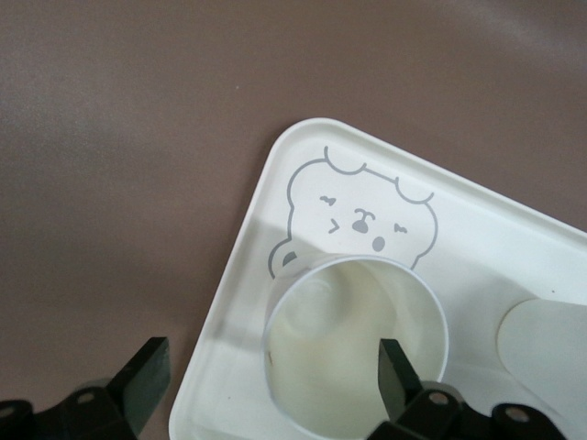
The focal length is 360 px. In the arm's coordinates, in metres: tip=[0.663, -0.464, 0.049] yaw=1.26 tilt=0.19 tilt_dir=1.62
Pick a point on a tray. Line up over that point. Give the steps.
Tray: at (339, 190)
Spot straight below the gripper: (274, 358)
Error right in the picture ≈ 0.048 m
Error up in the picture ≈ 0.080 m
Picture right, in the arm's axes = (cos(yaw), sin(yaw)) = (cos(1.26), sin(1.26)) = (0.306, 0.952)
Picture up, in the arm's axes = (-sin(yaw), cos(yaw)) = (-0.952, 0.306)
Move = error right × picture right + error up × picture up = 0.048 × (0.306, 0.952) + 0.080 × (-0.952, 0.306) = (-0.061, 0.070) m
Target = tip + move = (0.663, -0.464) + (-0.061, 0.070) = (0.602, -0.394) m
Distance to move = √((-0.061)² + 0.070²) = 0.093 m
Lined up before moving (within 0.02 m)? 0.093 ≥ 0.02, so no
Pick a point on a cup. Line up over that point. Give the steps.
Cup: at (335, 304)
Spot straight below the gripper: (274, 358)
Error right in the picture ≈ 0.043 m
Error up in the picture ≈ 0.012 m
Picture right, in the arm's axes = (cos(yaw), sin(yaw)) = (cos(1.26), sin(1.26)) = (0.306, 0.952)
Picture up, in the arm's axes = (-sin(yaw), cos(yaw)) = (-0.952, 0.306)
Move = error right × picture right + error up × picture up = 0.043 × (0.306, 0.952) + 0.012 × (-0.952, 0.306) = (0.002, 0.045) m
Target = tip + move = (0.663, -0.464) + (0.002, 0.045) = (0.665, -0.419) m
Distance to move = √(0.002² + 0.045²) = 0.045 m
Lined up before moving (within 0.02 m)? 0.045 ≥ 0.02, so no
